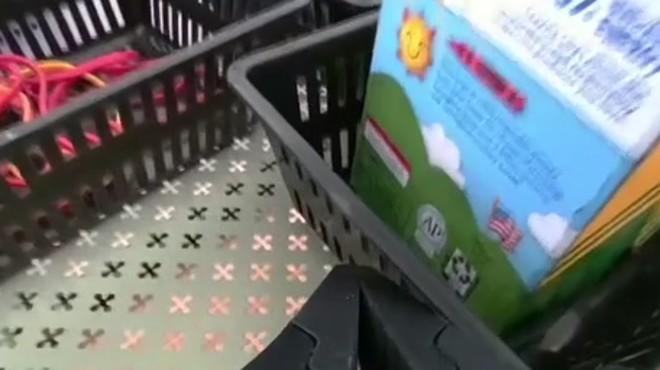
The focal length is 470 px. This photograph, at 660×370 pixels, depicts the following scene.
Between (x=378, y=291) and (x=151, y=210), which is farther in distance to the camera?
(x=151, y=210)

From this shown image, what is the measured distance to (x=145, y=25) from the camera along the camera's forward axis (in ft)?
0.703

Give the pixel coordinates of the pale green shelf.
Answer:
(158, 255)

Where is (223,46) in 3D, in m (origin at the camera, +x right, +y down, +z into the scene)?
(-0.029, -0.037, 0.128)

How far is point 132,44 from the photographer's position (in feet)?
0.695

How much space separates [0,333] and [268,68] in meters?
0.100

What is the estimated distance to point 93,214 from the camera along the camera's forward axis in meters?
0.137

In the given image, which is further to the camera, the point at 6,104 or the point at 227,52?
the point at 6,104

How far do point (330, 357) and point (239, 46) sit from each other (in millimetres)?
97

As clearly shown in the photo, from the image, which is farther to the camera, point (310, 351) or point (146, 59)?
point (146, 59)

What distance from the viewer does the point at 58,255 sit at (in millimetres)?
135

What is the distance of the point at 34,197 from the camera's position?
114 millimetres

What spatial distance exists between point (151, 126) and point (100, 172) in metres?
0.019

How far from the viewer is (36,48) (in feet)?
0.618

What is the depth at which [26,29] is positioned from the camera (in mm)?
183

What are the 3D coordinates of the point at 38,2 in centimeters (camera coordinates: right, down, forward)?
(-11.5, -7.2, 18.3)

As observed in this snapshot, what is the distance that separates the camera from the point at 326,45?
0.382 ft

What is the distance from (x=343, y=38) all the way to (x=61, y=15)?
0.139 metres
